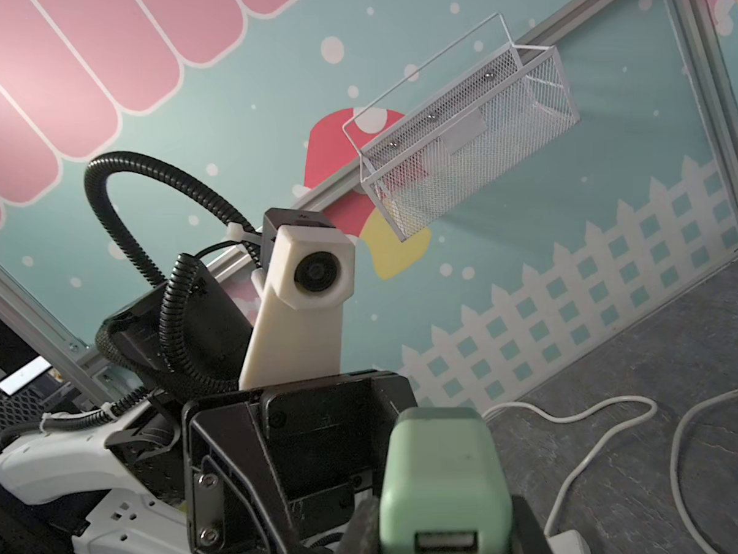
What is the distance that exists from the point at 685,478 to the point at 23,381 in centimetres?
102.0

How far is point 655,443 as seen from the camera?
16.27 inches

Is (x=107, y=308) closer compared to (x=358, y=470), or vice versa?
(x=358, y=470)

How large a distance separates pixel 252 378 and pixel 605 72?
2.044 ft

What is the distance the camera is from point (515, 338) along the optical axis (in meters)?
0.683

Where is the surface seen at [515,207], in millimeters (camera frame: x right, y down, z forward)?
(235, -103, 623)

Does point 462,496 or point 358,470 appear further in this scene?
point 358,470

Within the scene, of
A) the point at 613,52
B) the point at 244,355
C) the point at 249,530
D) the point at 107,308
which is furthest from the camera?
the point at 107,308

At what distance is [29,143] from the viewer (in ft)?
2.159

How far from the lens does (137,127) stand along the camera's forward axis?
639mm

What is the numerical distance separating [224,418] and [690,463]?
1.495 feet

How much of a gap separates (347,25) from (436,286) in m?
0.368

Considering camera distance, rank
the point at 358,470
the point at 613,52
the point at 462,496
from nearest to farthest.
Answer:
the point at 462,496, the point at 358,470, the point at 613,52

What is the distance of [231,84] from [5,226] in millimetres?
376

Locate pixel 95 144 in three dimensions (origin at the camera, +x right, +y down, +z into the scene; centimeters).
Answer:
(-36.1, -16.7, 65.1)

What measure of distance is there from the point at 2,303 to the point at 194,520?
2.248 feet

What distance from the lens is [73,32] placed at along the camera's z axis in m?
0.616

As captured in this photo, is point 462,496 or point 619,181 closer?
point 462,496

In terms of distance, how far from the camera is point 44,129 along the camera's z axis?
65.1 centimetres

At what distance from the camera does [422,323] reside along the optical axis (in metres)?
0.687

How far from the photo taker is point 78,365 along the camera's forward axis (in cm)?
71.5

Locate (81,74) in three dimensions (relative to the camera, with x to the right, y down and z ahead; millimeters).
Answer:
(-362, -245, 628)

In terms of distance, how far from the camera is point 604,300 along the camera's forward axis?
0.652 m
